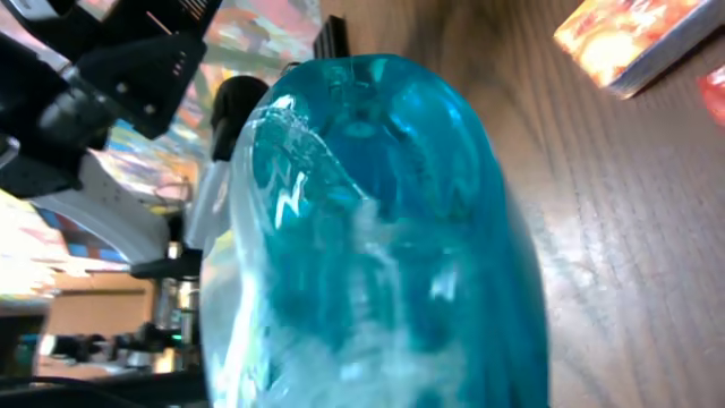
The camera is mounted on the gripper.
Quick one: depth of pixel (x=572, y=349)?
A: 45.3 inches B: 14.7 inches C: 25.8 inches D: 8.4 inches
D
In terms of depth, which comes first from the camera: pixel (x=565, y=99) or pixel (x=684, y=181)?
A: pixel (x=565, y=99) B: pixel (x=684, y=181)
B
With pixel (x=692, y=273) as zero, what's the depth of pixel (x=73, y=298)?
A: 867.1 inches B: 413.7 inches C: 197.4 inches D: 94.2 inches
D
